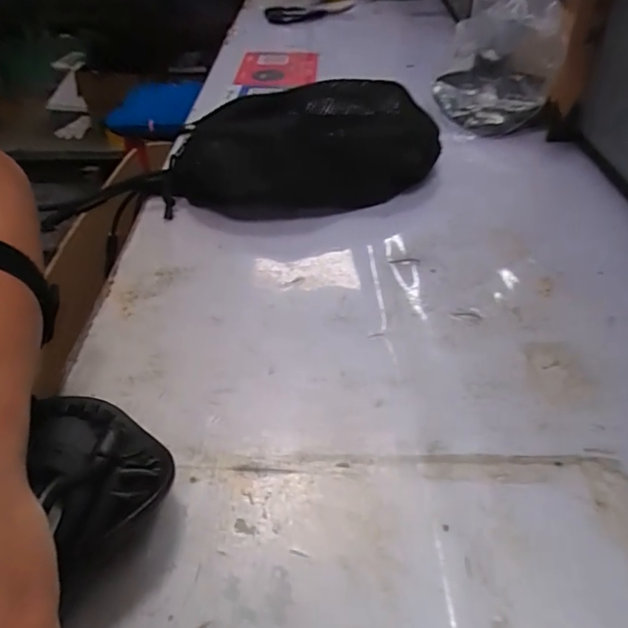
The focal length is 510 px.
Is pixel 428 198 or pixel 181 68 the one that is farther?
pixel 181 68

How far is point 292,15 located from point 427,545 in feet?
3.343

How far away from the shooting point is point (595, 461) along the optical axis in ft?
0.938

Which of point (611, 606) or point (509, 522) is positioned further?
point (509, 522)

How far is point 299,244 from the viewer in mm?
447

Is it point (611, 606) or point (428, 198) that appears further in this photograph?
point (428, 198)

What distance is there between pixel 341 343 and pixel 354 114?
26.0 centimetres

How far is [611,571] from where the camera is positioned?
9.48 inches

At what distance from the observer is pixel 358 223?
465 mm

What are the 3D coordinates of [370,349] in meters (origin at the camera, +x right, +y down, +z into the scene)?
(0.039, 0.025, 0.349)

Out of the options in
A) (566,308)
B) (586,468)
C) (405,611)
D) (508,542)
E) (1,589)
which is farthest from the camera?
(566,308)

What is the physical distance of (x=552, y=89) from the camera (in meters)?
0.580

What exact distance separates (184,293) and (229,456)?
0.155 metres

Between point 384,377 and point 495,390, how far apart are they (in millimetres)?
70

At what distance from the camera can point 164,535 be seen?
0.253 metres

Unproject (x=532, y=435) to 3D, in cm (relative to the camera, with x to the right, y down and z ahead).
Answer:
(12.7, 7.1, 29.6)

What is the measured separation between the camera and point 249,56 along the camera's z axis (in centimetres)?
80.3

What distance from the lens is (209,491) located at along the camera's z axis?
27.2 centimetres

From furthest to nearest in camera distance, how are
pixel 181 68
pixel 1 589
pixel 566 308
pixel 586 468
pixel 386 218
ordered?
pixel 181 68, pixel 386 218, pixel 566 308, pixel 586 468, pixel 1 589

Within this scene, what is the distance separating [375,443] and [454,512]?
2.18 inches

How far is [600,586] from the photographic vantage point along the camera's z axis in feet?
0.772

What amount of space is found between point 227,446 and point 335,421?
0.065 meters

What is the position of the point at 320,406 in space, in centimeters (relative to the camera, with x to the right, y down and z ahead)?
(0.4, 5.8, 31.5)
